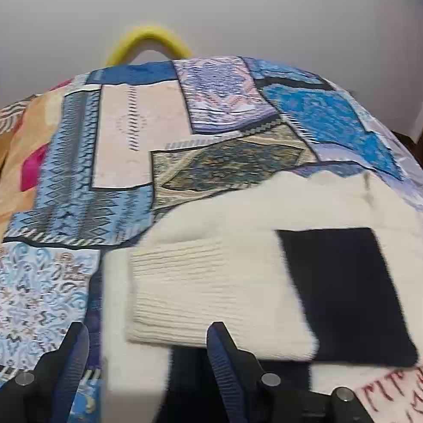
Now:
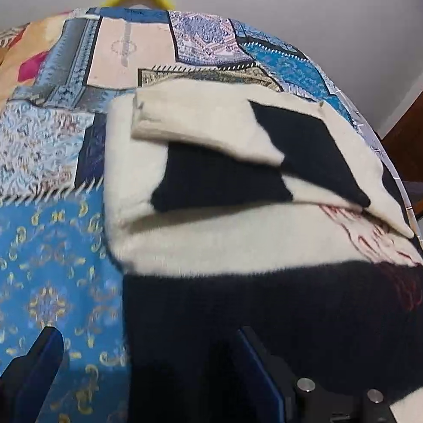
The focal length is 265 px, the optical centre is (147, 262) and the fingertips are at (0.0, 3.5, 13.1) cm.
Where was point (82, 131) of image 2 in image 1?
[86, 278]
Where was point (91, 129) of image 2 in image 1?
[94, 280]
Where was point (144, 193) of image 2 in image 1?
out of view
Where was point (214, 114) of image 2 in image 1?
[232, 271]
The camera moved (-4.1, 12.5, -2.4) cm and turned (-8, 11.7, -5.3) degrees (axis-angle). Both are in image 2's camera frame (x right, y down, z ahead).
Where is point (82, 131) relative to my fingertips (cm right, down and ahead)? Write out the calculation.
Match in image 1: (86, 278)
Lens distortion: too large to triangulate
Estimated depth ≈ 26.8 cm
Right of the camera ≈ -7.5 cm
Down from the camera ≈ -14.9 cm
From the fingertips = (right, down, depth) - fingertips = (-7.5, -14.9, 26.8) - (0.0, 3.5, 13.1) = (-7.5, -18.4, 13.7) cm
Between the fingers? no
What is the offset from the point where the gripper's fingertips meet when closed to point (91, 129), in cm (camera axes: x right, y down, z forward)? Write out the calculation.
Match in image 1: (94, 280)
Lens distortion: too large to triangulate
Estimated depth ≈ 26.5 cm
Right of the camera ≈ -6.3 cm
Down from the camera ≈ -14.9 cm
From the fingertips = (right, down, depth) - fingertips = (-6.3, -14.9, 26.5) - (0.0, 3.5, 13.1) = (-6.3, -18.4, 13.4) cm
Between the fingers? no
